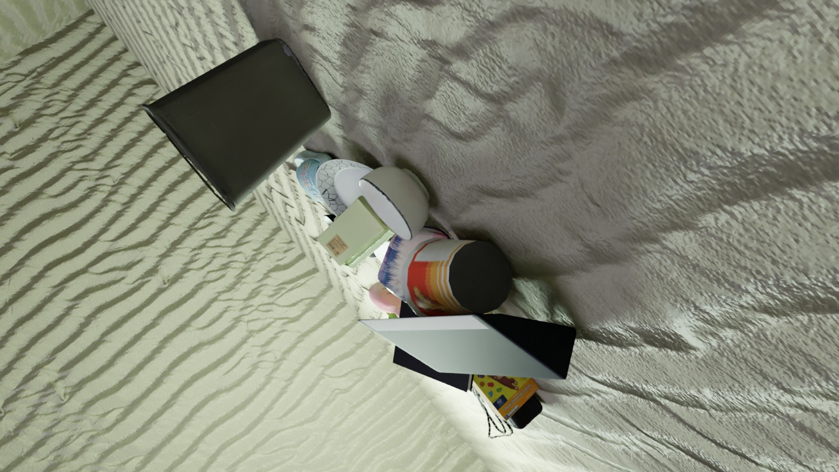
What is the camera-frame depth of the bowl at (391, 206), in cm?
86.7
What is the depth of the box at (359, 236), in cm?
101.2
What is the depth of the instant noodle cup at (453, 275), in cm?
82.4
